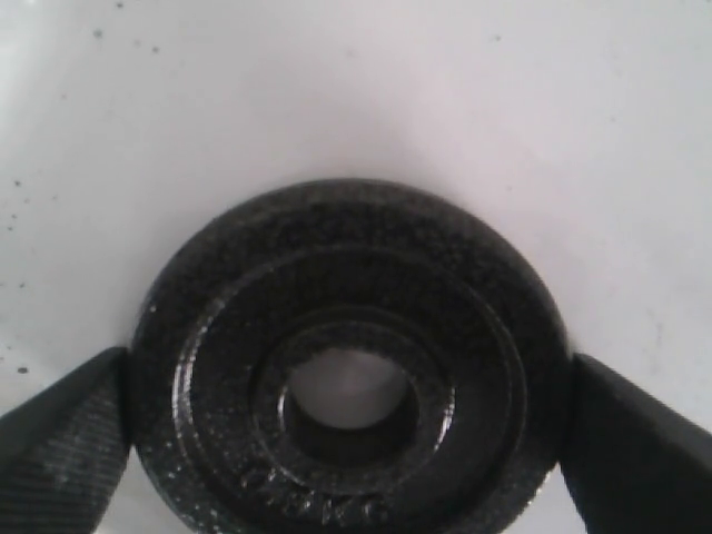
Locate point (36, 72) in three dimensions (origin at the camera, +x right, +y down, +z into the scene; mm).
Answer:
(-58, -31, 101)

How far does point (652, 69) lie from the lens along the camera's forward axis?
0.322 ft

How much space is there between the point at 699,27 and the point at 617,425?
6.9 cm

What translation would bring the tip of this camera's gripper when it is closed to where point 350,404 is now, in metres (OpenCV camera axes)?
(0.000, -0.002, -0.016)

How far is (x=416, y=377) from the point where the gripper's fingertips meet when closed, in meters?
0.030

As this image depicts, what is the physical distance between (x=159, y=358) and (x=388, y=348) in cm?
3.8

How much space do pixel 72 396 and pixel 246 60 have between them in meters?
0.063

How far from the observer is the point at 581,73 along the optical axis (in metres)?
0.099

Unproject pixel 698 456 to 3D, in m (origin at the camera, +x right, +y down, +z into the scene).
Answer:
(0.044, 0.027, 0.071)

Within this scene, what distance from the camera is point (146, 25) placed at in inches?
3.85

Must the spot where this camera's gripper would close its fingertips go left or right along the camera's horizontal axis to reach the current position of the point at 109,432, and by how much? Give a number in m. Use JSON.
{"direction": "left", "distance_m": 0.040}

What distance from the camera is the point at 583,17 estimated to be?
9.6 centimetres

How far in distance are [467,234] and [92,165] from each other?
72mm

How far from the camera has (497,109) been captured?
0.331ft

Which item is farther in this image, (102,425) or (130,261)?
(130,261)

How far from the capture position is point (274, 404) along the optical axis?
0.309 ft

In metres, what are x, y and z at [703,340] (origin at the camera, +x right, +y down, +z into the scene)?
(0.072, 0.020, 0.114)

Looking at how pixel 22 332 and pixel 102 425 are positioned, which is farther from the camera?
pixel 22 332

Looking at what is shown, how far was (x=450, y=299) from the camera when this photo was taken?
9.2cm

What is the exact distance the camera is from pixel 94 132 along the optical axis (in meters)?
0.104

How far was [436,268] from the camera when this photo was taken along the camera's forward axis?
0.299 feet

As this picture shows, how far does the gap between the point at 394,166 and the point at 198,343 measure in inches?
1.88
